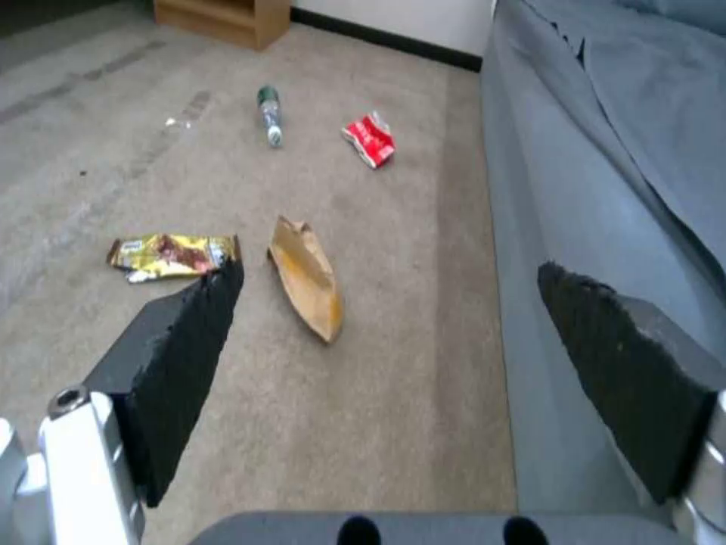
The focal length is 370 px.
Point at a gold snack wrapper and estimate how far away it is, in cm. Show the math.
Location: (170, 253)
Edge pixels: (170, 234), (175, 276)
Size in the image = √((175 - 170)² + (276 - 234)²) = 42 px
True size ≈ 6.5 cm
Distance = focal length × true size / size in the image = 370 × 6.5 / 42 = 57.3 cm
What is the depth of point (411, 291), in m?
0.650
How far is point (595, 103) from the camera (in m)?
0.426
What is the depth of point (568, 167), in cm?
41.4
